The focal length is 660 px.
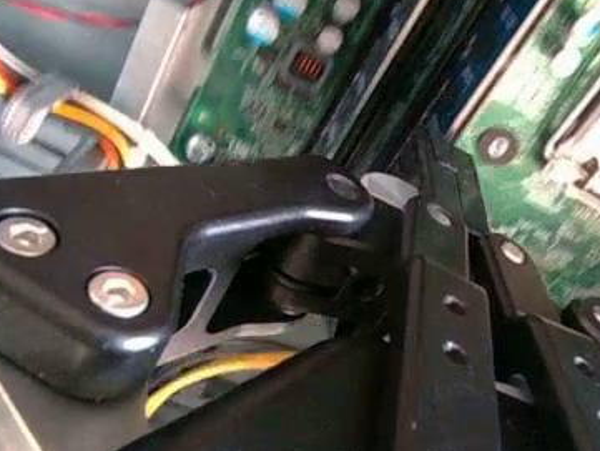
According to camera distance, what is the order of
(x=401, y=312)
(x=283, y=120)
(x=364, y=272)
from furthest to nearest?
1. (x=283, y=120)
2. (x=364, y=272)
3. (x=401, y=312)

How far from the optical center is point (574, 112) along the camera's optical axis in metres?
0.171

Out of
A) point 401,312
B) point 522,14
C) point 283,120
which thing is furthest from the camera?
point 283,120

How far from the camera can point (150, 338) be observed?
7.4cm

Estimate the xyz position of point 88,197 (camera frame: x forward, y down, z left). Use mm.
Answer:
(89, -4, 27)

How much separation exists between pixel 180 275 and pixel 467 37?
0.111 metres

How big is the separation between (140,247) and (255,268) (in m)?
0.034

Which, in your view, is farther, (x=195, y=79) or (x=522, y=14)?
(x=195, y=79)

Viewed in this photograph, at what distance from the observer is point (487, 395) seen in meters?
0.079

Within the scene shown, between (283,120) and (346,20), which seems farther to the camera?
(283,120)

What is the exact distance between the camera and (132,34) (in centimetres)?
19.2

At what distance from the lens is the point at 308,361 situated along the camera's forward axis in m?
0.083

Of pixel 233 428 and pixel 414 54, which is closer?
pixel 233 428

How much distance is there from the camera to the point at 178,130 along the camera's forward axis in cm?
19.5

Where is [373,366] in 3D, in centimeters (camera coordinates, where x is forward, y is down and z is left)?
(8.6, 1.8, -1.0)

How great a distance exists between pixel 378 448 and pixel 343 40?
0.117 meters

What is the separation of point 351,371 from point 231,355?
0.108m

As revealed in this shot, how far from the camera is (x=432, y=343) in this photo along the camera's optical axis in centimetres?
8.4

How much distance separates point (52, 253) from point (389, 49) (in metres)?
0.094

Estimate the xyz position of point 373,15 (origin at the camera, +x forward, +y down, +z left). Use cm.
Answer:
(15.9, -5.1, -1.8)

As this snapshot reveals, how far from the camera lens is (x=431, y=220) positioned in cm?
12.0

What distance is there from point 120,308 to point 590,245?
6.46 inches

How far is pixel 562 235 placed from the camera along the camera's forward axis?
0.642 feet
